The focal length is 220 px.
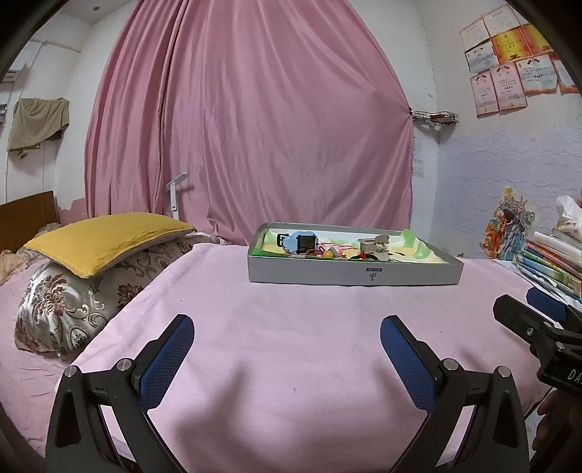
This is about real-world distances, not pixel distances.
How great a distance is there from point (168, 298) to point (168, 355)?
18.3 centimetres

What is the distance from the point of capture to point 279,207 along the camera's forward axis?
1349 millimetres

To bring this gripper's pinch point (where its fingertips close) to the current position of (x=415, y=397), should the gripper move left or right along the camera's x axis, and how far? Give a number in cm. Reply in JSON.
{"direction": "right", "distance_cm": 5.0}

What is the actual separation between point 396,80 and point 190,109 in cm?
137.0

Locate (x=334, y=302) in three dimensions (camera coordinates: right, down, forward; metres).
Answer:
(0.055, 0.057, 0.255)

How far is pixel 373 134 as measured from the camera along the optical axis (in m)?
1.150

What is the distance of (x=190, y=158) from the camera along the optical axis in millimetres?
1264

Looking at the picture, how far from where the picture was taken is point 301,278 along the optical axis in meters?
0.286

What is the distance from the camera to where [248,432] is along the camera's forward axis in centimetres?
10.1

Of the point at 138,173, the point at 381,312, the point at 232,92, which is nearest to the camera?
the point at 381,312

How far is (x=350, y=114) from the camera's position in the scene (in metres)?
1.114

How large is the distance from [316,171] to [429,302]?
1152 millimetres

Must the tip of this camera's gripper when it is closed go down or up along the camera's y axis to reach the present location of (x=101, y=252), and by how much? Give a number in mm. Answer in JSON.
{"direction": "up", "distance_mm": 38}

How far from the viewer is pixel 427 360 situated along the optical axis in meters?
0.065

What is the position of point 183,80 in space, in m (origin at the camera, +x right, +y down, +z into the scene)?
(-0.713, -1.184, 1.061)

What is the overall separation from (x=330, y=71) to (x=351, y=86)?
16.4 cm

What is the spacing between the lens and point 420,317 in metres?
0.224

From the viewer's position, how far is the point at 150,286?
0.258 m

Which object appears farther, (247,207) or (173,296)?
(247,207)

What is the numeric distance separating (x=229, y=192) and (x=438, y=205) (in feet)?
4.583

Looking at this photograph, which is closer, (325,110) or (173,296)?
(173,296)

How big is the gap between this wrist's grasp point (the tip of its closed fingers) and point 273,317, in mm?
99

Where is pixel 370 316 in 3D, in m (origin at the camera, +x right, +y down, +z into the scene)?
(0.091, 0.069, 0.229)

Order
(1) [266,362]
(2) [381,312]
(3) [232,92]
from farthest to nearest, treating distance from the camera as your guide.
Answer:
(3) [232,92] → (2) [381,312] → (1) [266,362]

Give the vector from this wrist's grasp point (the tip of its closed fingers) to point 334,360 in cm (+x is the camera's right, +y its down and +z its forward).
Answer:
(3.8, 5.3, 3.7)

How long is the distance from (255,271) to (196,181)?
1267mm

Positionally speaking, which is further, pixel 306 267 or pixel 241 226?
pixel 241 226
